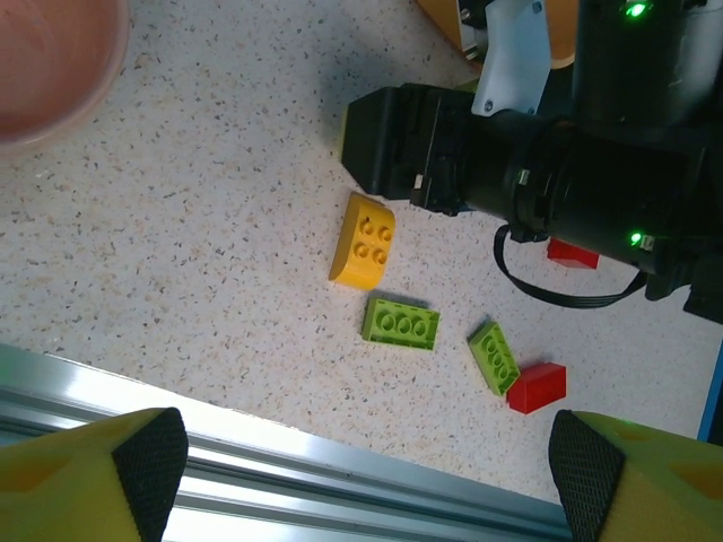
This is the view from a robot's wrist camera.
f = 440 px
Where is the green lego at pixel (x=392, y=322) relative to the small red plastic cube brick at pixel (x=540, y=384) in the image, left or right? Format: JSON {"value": "left"}
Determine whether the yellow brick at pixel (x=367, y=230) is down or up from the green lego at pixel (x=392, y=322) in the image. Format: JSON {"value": "up"}
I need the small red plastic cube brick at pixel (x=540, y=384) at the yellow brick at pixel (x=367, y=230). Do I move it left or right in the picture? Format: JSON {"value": "left"}
